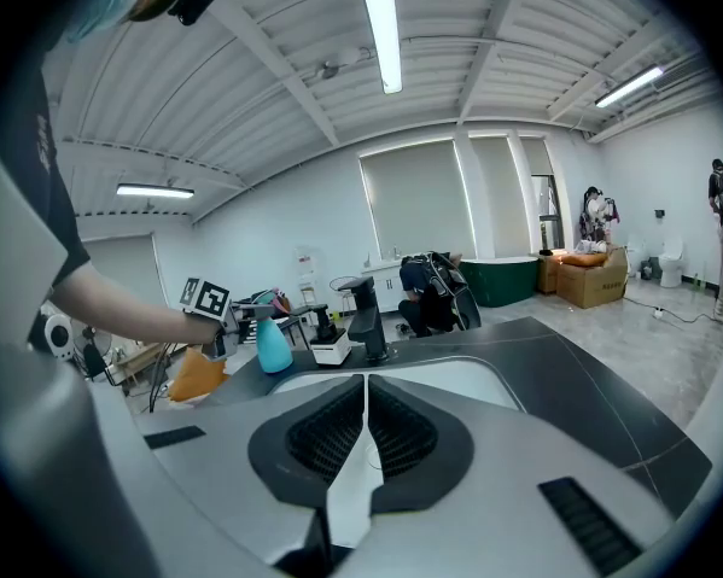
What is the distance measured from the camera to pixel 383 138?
243.6 cm

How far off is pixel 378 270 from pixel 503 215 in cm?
232.2

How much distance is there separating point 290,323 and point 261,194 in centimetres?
262.5

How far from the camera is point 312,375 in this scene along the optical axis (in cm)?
41.7

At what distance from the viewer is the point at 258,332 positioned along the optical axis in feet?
1.403

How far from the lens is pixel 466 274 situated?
2344mm

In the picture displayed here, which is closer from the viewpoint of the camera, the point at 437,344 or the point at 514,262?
the point at 437,344

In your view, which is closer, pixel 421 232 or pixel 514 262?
pixel 514 262

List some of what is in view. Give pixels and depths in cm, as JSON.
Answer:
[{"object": "bottle", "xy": [274, 349], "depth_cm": 43.4}]

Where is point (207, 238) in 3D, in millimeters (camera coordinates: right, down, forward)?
(-3560, -1154, 3389)

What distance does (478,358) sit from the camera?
327 millimetres

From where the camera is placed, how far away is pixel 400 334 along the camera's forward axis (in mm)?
2090

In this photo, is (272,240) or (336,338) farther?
(272,240)

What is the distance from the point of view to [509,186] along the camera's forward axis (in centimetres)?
226.4

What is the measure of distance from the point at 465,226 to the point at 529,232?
47.73 inches

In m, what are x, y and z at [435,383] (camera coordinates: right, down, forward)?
(0.143, 0.185, 0.319)

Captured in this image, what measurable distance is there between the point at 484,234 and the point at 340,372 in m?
3.098

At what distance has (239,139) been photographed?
179.9 cm
